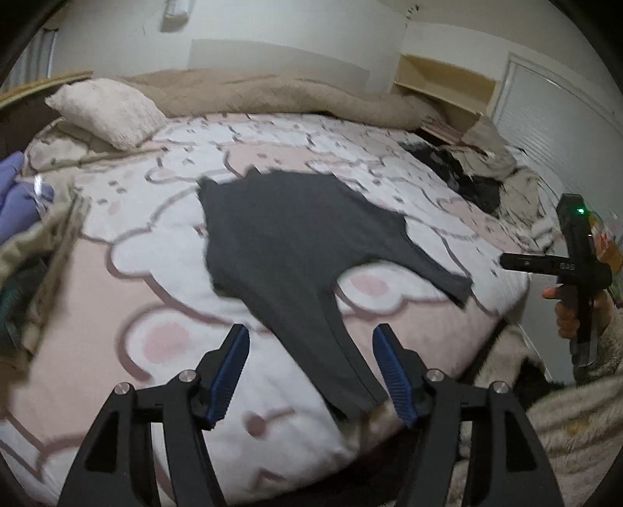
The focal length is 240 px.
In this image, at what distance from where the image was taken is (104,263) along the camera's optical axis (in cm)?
22.0

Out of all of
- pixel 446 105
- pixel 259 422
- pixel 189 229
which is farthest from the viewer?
pixel 446 105

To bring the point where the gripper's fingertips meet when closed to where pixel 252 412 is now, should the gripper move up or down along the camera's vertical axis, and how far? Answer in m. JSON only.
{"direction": "down", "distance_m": 0.077}

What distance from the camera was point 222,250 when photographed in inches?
10.94

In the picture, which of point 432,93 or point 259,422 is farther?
point 432,93

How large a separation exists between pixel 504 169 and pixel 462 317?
0.833 metres

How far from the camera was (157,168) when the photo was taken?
0.431 metres

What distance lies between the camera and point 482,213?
2.054 ft

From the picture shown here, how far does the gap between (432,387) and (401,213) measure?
44.7 centimetres

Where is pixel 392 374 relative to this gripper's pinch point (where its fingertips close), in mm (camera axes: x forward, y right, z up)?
(-46, 33, -7)

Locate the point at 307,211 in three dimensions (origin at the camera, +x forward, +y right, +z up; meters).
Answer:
(0.385, -0.002, 0.091)

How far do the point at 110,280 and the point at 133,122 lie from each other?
56.0cm

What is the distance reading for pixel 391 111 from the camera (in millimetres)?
1170

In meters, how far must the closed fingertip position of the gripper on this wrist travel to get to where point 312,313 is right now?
0.108

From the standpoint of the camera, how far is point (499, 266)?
388 mm

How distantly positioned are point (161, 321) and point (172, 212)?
0.204 metres

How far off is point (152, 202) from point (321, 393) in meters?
0.384

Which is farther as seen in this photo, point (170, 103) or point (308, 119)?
point (308, 119)

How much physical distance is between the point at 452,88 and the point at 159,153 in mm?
1921

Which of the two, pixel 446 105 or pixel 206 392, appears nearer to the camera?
pixel 206 392

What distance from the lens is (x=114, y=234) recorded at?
0.261 metres

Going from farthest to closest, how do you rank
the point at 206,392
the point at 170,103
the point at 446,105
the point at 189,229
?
the point at 446,105 > the point at 170,103 > the point at 189,229 > the point at 206,392

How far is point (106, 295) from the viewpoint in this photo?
190 millimetres

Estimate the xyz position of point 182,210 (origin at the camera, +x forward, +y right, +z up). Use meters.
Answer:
(0.333, -0.199, 0.089)

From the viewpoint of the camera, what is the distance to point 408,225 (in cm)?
43.0

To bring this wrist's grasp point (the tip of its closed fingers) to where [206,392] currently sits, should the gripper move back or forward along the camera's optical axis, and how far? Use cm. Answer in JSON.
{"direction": "back", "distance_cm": 6.4}

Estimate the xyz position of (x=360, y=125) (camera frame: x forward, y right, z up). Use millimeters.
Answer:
(1118, 279, 768)
